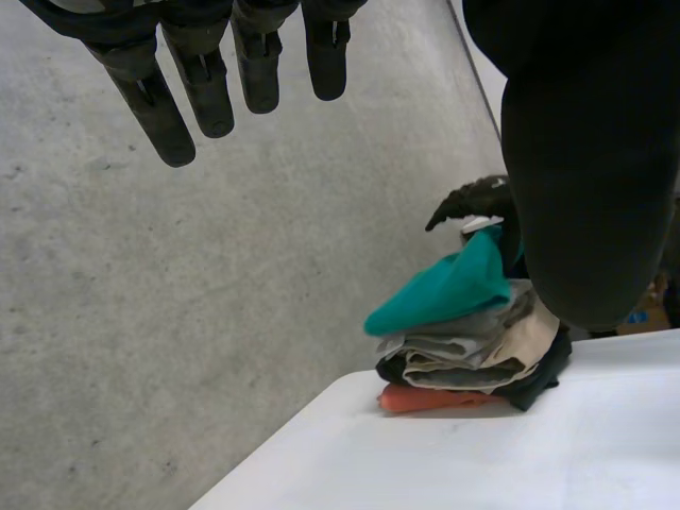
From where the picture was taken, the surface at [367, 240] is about 122.5 centimeters away.
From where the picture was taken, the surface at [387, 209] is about 135.3 centimeters away.
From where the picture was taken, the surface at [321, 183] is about 113.0 centimeters away.
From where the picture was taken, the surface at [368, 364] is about 108.2 centimeters away.
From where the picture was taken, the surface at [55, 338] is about 58.2 centimeters away.
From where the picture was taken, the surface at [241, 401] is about 77.6 centimeters away.
